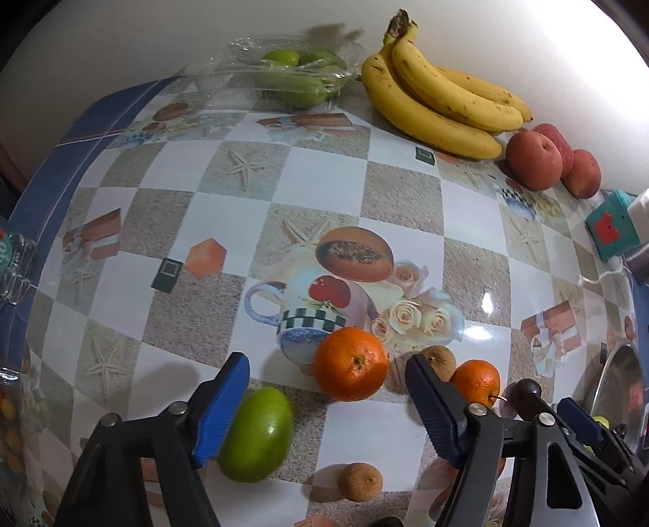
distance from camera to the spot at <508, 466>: 12cm.
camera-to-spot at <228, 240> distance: 18cm.
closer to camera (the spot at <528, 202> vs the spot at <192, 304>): The spot at <192, 304>.
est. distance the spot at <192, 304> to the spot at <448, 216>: 20cm.
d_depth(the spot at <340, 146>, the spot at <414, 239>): 4cm.
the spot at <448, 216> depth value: 20cm.
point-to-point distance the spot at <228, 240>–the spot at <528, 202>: 30cm.
